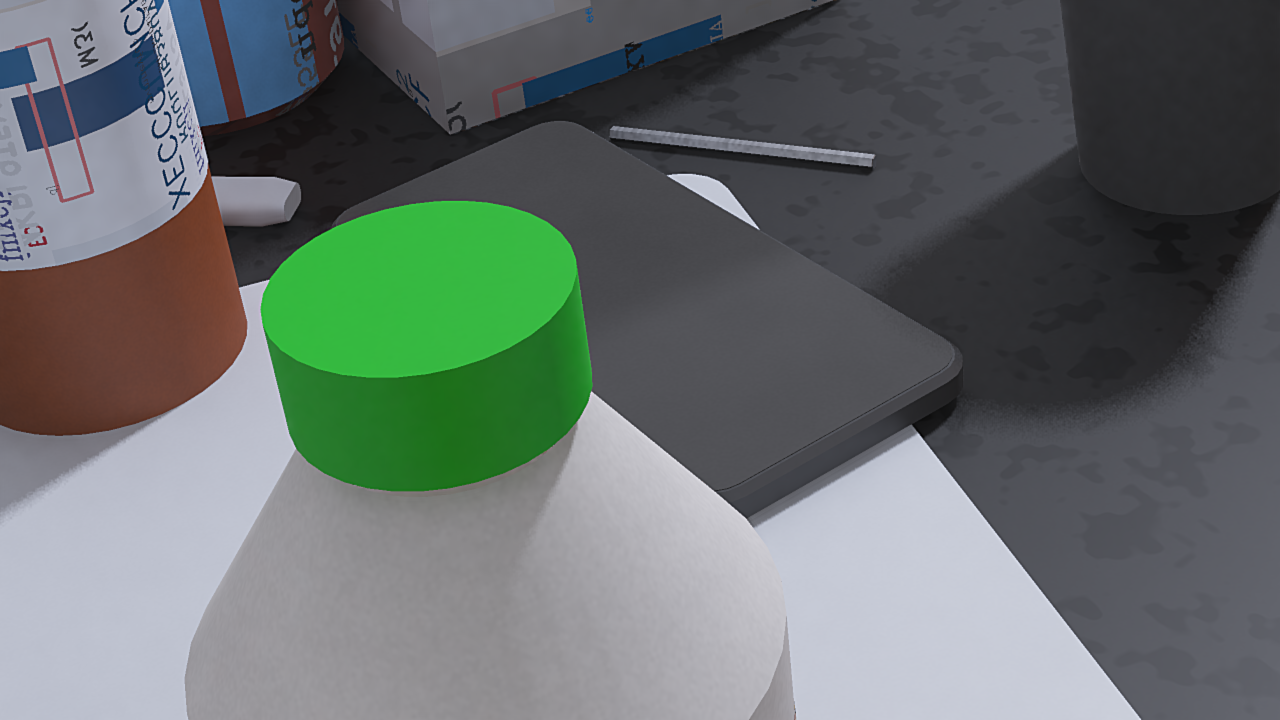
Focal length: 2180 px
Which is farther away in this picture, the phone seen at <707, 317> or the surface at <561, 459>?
the phone seen at <707, 317>
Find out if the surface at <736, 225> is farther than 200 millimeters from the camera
yes
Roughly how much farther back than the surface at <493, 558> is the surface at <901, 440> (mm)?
~207 millimeters
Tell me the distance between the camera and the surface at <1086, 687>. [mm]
~353 millimeters
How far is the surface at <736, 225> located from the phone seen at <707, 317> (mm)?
~35 millimeters
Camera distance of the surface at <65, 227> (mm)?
~413 millimeters
